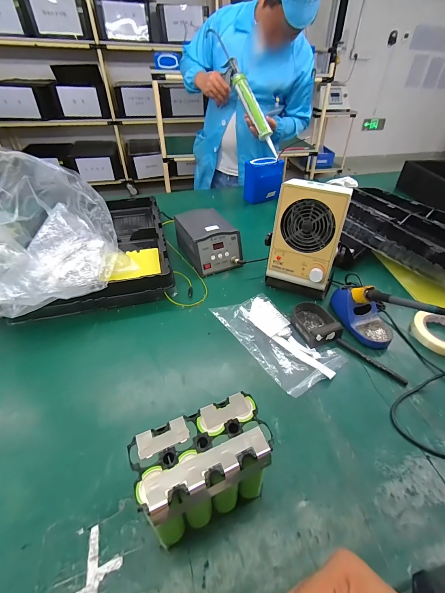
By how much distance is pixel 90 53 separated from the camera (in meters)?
2.00

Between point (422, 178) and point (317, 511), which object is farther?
point (422, 178)

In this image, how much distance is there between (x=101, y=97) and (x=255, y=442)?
8.746 ft

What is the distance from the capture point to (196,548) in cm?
34.2

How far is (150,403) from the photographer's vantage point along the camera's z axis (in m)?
0.47

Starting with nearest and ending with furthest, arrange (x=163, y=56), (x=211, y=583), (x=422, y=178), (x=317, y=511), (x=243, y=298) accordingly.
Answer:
(x=211, y=583) → (x=317, y=511) → (x=243, y=298) → (x=422, y=178) → (x=163, y=56)

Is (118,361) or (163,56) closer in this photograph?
(118,361)

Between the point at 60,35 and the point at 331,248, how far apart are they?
2.51 m

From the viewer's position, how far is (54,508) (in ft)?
1.24

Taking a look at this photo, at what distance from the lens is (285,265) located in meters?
0.62

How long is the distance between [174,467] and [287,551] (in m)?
0.19

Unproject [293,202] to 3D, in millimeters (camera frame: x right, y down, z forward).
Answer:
(146, -194, 562)

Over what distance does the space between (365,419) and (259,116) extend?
96.2 centimetres

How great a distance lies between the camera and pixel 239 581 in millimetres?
318

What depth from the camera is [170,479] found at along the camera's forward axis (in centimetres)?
27.2

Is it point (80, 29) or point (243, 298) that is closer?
point (243, 298)

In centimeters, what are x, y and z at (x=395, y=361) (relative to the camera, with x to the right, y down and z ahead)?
(33.6, 12.3, 53.3)

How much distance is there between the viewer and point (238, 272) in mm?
748

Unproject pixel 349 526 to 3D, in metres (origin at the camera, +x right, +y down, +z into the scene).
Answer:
(0.156, 0.279, 0.349)

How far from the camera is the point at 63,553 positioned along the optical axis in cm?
34.3

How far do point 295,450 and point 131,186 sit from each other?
261.6cm

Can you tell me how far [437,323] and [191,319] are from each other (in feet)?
1.76

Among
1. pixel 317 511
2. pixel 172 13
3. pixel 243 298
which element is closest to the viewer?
pixel 317 511
